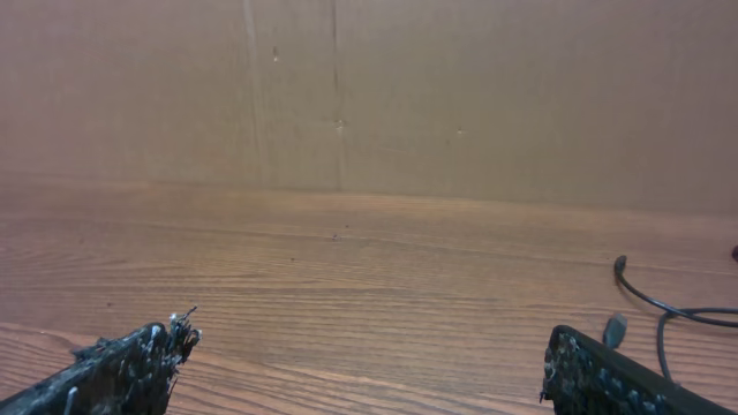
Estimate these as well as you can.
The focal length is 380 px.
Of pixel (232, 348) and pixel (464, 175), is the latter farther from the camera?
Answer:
Yep.
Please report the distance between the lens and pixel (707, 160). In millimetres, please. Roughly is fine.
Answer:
535 millimeters.
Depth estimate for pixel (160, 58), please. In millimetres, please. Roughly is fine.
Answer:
629 millimeters.
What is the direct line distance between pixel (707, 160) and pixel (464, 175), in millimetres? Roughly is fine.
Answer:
341 millimeters.
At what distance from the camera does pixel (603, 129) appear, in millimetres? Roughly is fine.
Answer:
543 millimeters.
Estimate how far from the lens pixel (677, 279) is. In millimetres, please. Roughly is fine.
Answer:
413 millimeters.
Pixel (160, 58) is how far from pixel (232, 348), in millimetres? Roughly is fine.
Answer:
530 millimeters.
